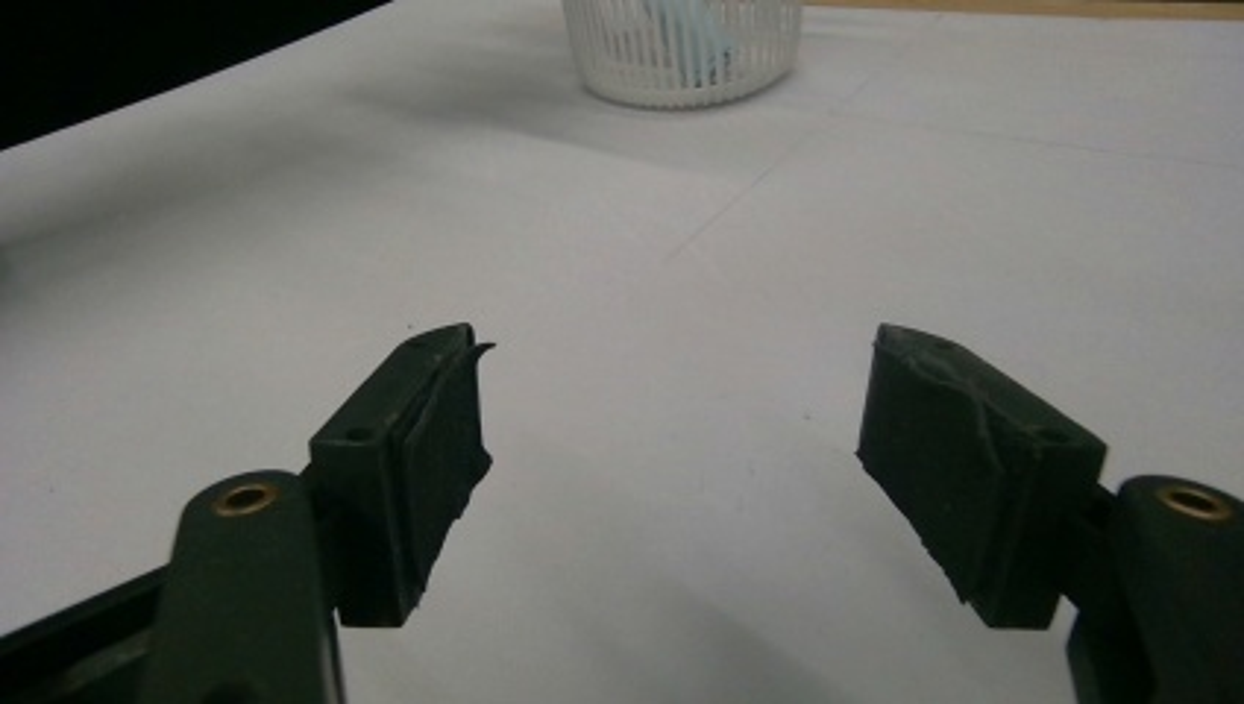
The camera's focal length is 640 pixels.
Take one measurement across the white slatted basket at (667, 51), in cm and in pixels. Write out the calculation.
Actual size ≈ 11.6 cm
Edges: (573, 54), (793, 54)
Size in the image = 793 - 573 = 220 px
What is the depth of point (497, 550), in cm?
15.4
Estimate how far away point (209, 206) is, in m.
0.33
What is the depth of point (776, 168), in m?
0.27
